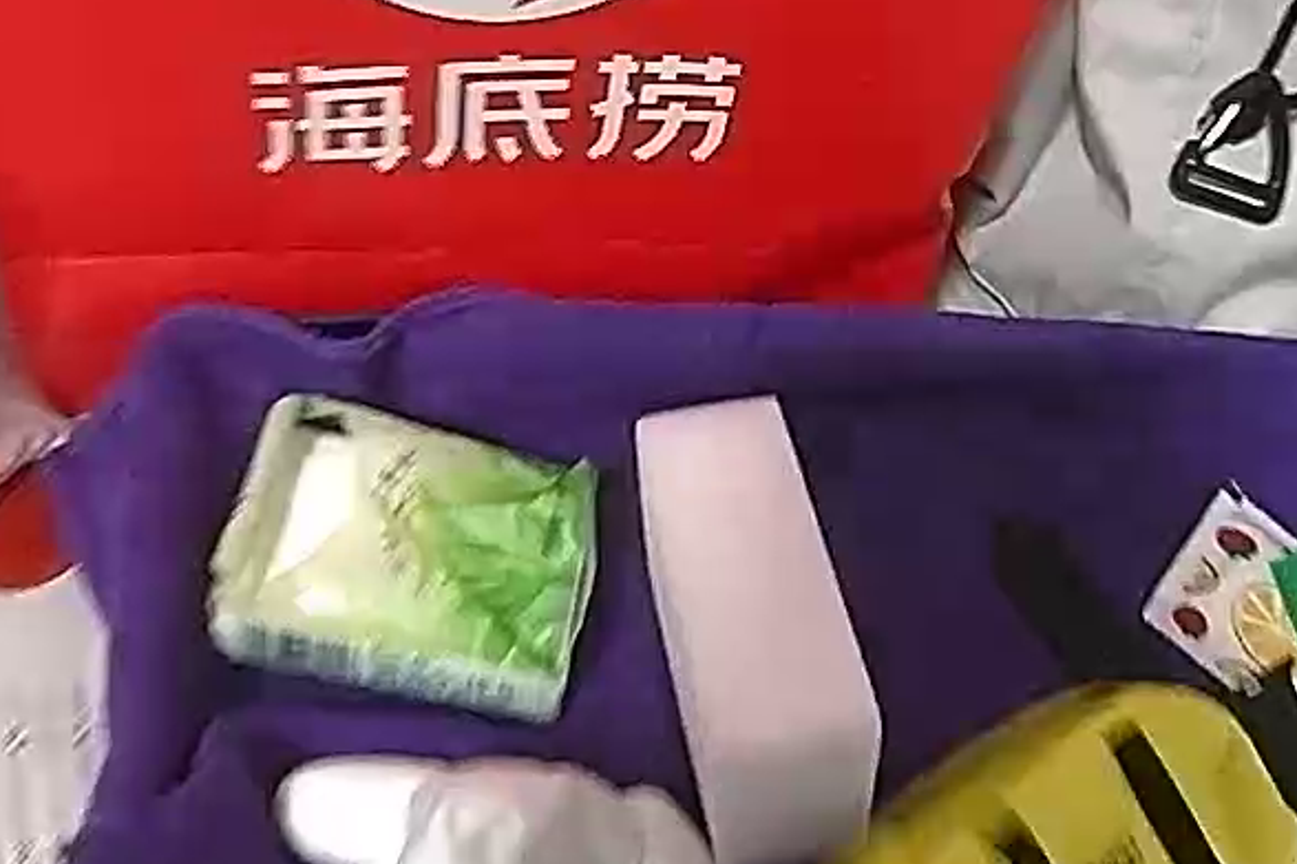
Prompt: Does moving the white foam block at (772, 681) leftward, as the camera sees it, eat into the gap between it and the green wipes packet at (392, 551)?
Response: Yes

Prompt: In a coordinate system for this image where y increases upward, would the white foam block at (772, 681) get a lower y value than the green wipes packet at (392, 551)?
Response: Yes

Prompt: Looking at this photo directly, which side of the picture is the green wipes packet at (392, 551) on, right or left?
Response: Left

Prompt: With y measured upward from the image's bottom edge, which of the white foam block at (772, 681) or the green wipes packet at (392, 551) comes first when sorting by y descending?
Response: The green wipes packet

